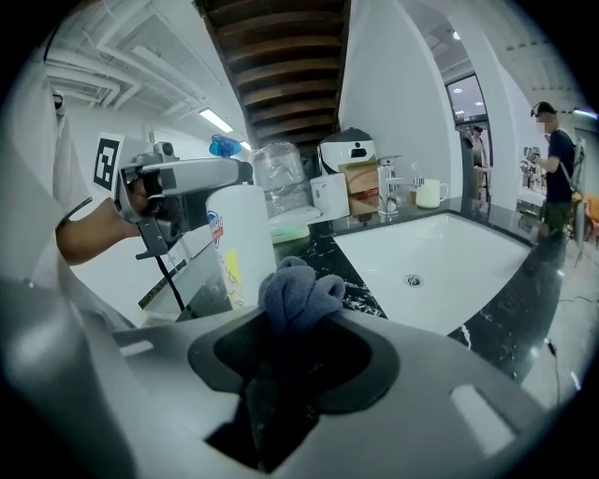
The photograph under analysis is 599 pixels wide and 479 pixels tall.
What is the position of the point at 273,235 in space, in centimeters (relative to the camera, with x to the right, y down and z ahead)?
(-6.4, 0.1, 38.4)

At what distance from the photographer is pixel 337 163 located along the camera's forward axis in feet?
3.896

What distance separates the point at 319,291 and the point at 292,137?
244.8 centimetres

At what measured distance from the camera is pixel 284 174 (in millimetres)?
1281

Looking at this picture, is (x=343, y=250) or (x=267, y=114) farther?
(x=267, y=114)

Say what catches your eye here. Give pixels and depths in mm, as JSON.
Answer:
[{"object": "bunched dark blue cloth", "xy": [298, 293], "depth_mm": 88}]

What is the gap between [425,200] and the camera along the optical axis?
14.61 inches

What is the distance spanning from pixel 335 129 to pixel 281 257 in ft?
7.910

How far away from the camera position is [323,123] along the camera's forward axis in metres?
1.746

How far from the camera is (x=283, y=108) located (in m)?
1.467

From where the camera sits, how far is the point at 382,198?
398 millimetres

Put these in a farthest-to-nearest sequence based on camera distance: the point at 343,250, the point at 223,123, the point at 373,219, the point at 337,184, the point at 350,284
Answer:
the point at 223,123
the point at 337,184
the point at 373,219
the point at 343,250
the point at 350,284

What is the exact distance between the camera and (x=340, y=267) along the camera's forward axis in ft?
0.729

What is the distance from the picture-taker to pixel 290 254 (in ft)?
0.966

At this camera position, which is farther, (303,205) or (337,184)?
(303,205)

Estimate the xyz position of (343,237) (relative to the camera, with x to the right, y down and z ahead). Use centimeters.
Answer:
(11.6, 0.6, 34.6)

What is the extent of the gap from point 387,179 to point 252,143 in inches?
88.72

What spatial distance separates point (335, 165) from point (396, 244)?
1.156m
